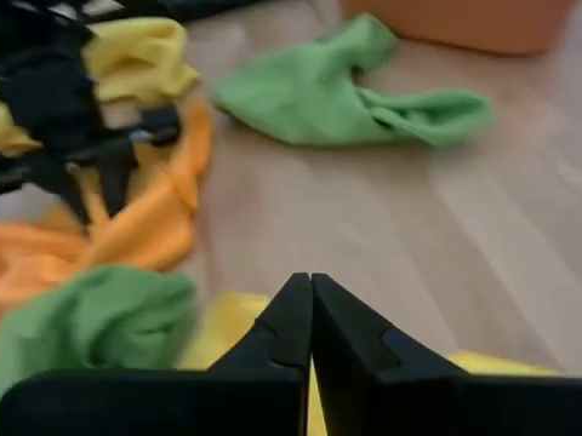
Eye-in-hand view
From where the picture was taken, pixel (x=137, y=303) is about 0.231 meters away.
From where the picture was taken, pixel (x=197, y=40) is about 0.515 meters away.
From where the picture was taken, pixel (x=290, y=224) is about 0.320 meters away.
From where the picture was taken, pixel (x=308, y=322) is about 0.076 meters away.
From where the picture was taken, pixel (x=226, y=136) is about 0.395 meters away.
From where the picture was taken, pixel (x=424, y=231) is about 0.300 meters away.
